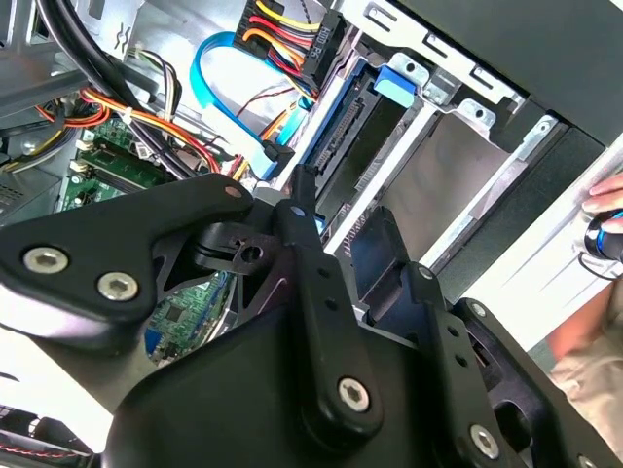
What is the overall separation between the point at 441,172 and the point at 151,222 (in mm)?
216

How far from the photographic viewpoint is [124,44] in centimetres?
24.0

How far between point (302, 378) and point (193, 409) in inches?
0.77

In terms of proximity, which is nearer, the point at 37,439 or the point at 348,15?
the point at 348,15

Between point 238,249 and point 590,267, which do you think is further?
point 590,267

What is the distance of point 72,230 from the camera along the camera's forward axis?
7.2cm

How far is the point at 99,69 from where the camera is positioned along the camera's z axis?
0.677 feet

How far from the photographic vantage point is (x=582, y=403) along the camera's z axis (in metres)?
0.52

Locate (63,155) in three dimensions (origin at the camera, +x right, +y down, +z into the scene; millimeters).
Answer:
(-215, -67, 333)

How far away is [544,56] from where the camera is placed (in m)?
0.14

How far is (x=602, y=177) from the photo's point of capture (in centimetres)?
34.0

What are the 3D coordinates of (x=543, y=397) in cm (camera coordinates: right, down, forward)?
(5.7, 4.1, 9.4)

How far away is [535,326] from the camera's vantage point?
429mm

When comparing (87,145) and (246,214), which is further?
(87,145)

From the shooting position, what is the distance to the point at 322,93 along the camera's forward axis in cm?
17.7

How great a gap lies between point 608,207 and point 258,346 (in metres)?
0.37

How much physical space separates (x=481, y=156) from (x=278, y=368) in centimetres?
17.5
